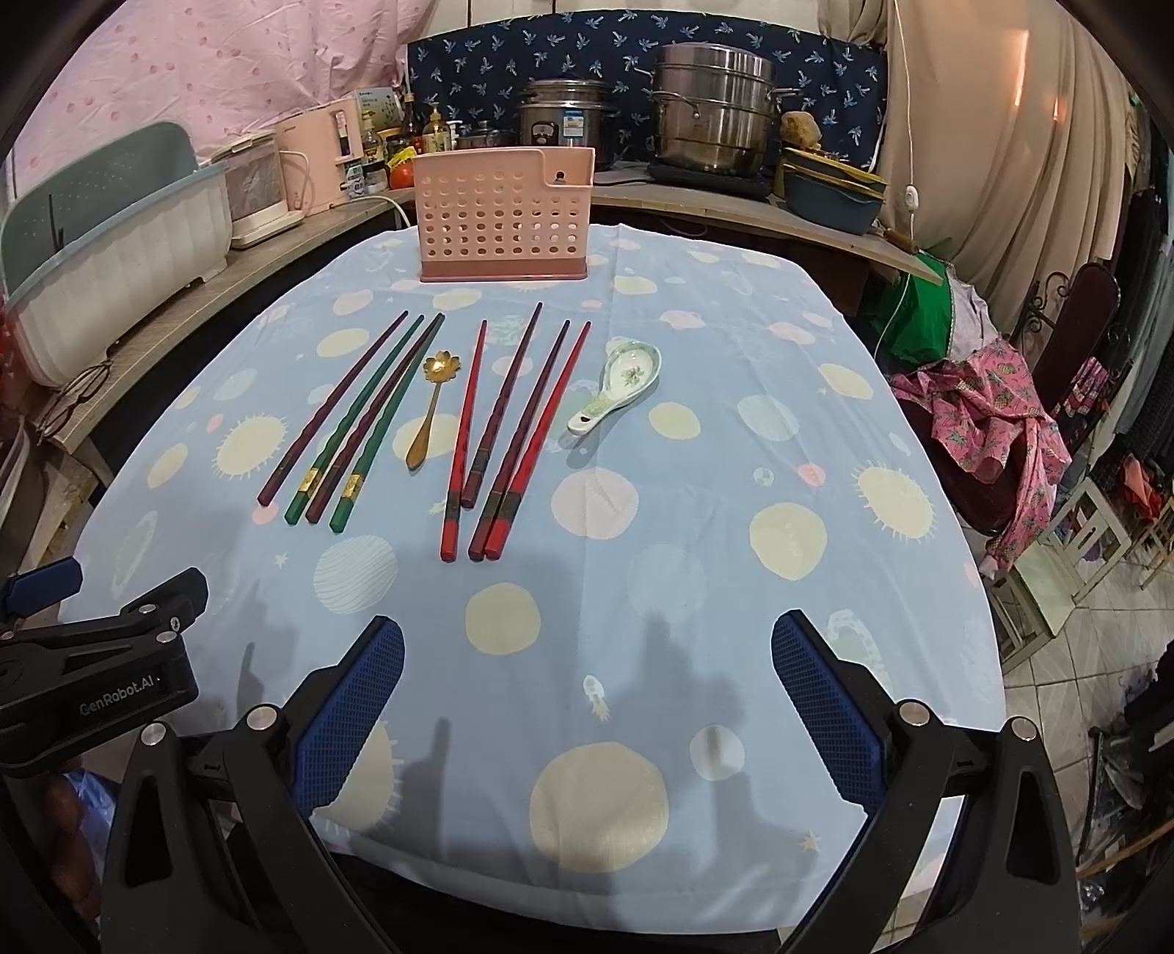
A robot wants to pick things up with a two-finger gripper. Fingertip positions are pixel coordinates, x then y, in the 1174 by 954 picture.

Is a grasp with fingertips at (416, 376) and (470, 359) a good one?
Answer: Yes

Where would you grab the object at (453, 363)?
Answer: [[412, 375], [473, 362]]

